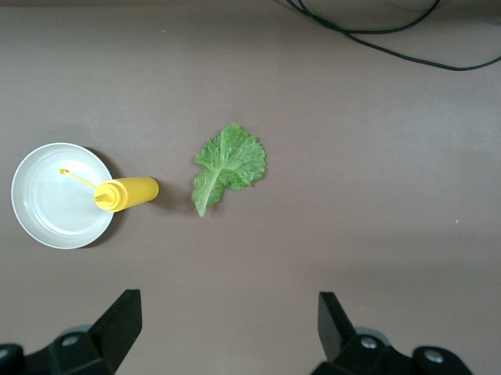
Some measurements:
Question: If the camera were centred on the ruffled green lettuce leaf and should pan to centre the yellow squeeze bottle located at (129, 193), which pan direction would be an error, right or left? Answer in JSON.
Answer: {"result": "right"}

Question: If this shot were displayed mirrored, like a selfie preview, is the ruffled green lettuce leaf on the right or left of the yellow squeeze bottle located at (129, 193)? Answer in JSON.
Answer: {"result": "left"}

